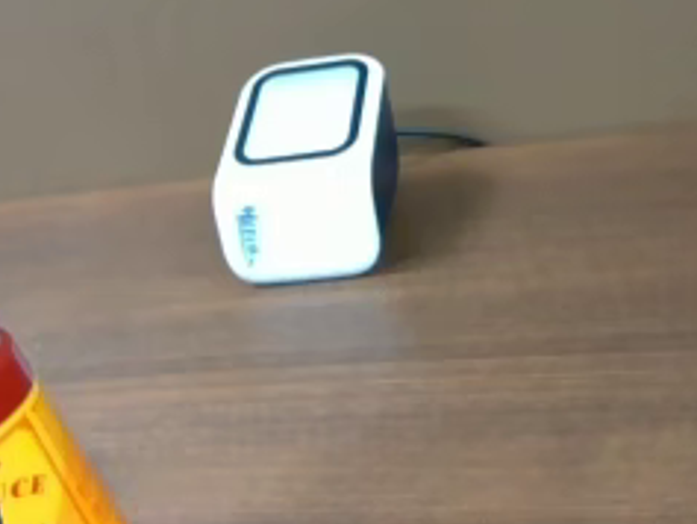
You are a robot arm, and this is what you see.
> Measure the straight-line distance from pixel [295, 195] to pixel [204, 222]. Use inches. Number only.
5.5
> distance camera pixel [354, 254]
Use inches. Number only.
20.3
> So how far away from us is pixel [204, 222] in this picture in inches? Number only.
24.8
